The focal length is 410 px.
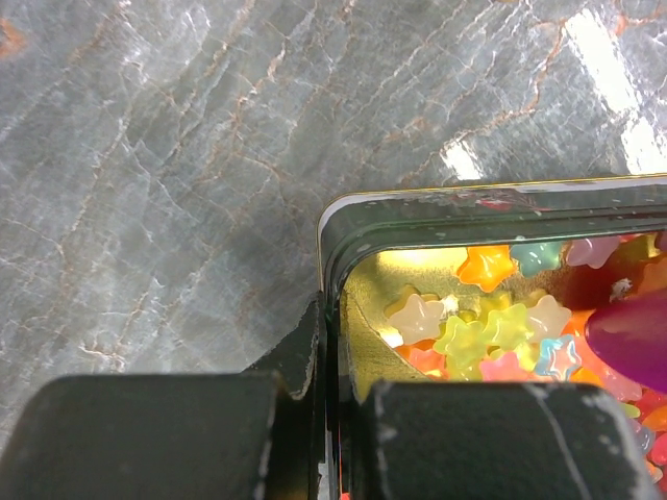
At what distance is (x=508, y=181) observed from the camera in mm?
186

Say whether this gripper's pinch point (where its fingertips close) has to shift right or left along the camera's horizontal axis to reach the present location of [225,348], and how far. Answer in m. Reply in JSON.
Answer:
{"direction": "left", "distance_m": 0.053}

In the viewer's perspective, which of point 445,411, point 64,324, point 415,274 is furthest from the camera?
point 64,324

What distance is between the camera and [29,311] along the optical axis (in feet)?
0.615

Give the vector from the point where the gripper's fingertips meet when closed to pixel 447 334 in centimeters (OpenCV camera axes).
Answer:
(4.8, 1.7, 2.5)

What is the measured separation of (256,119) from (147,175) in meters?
0.054

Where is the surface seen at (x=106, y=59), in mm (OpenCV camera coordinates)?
(-98, -81, 170)

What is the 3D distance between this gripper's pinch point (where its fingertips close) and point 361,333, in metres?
0.047

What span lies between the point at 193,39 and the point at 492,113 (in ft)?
0.435

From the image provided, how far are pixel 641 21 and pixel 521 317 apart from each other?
0.456 feet

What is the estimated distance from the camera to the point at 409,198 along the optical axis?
6.99 inches

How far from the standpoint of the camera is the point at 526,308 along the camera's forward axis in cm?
17.9

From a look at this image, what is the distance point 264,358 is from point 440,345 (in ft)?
0.350

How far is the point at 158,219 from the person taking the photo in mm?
183

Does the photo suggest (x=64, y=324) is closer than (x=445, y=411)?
No

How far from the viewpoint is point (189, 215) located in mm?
183

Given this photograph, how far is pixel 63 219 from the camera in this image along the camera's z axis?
7.12 inches

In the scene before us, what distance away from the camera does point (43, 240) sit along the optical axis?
182 millimetres

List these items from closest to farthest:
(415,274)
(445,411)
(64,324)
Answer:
(445,411)
(415,274)
(64,324)

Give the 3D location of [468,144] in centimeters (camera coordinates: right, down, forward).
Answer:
(5.8, -4.8, 18.3)

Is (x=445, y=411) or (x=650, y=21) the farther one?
(x=650, y=21)

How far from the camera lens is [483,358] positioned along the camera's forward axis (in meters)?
0.178

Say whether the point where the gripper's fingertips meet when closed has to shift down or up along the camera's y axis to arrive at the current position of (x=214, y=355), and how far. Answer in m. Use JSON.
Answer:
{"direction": "down", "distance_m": 0.031}

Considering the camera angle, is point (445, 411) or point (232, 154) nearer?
point (445, 411)

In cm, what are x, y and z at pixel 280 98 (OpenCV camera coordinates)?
(-2.5, -6.6, 17.6)

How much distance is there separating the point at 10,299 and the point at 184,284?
0.264ft

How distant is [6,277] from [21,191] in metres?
0.041
